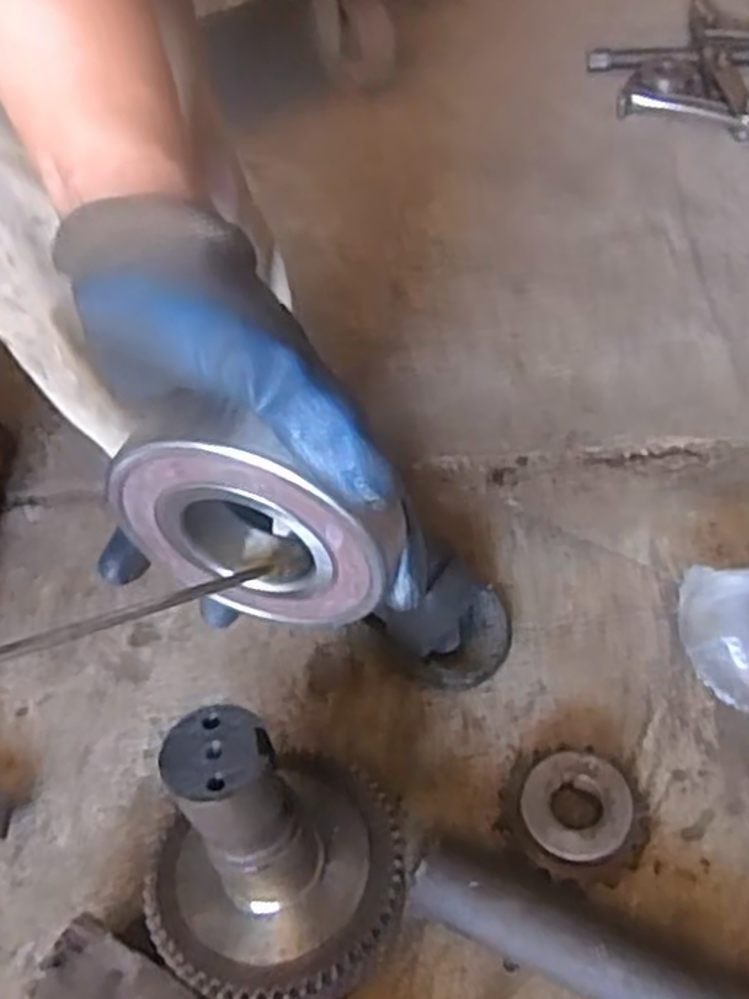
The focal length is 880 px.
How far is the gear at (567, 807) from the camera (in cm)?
58.4
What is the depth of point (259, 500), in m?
0.315
